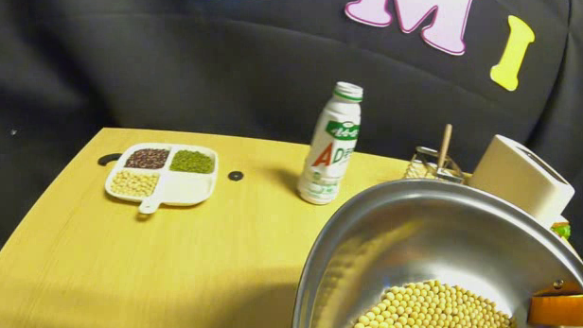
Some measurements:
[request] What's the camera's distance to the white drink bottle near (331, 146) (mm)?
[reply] 418
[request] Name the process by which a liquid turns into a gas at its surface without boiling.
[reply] The process is called evaporation.
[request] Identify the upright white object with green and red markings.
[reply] It is a drink bottle.
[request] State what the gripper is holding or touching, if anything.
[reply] Apparently the metal bowl's rim
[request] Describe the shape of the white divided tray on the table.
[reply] It is a square with rounded corners and a small handle sticking out.
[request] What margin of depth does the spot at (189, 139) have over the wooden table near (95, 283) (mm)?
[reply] 343
